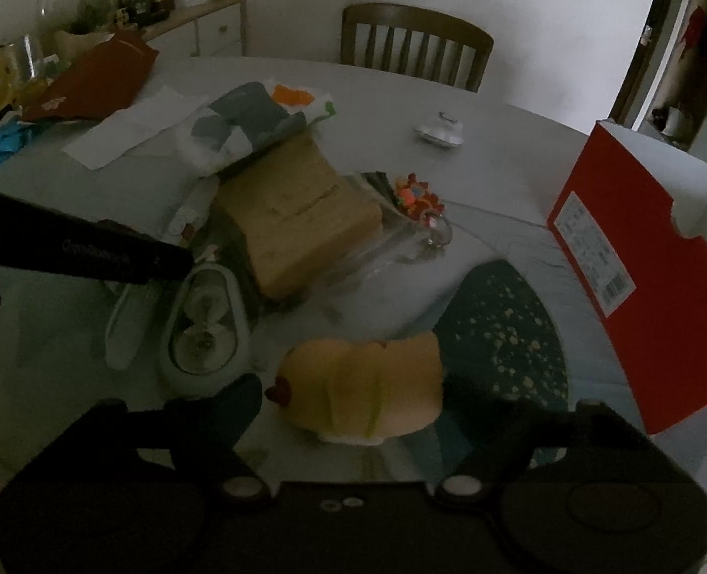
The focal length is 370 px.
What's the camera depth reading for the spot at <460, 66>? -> 94.1 centimetres.
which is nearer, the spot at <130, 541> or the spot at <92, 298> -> The spot at <130, 541>.
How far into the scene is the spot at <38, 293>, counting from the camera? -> 19.8 centimetres.
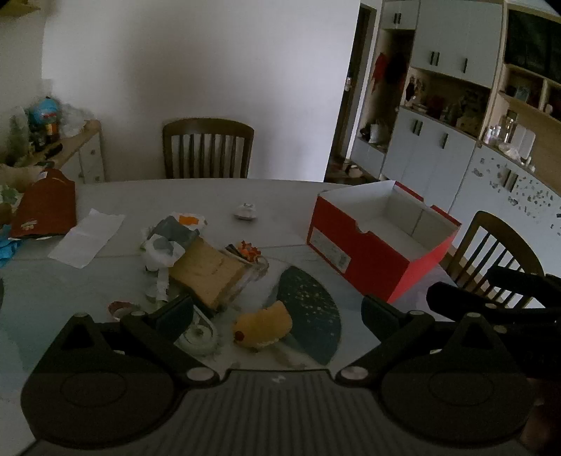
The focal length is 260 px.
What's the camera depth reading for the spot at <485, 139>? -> 144.4 centimetres.
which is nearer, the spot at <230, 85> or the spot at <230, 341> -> The spot at <230, 341>.
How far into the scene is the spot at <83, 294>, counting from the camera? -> 32.1 centimetres.
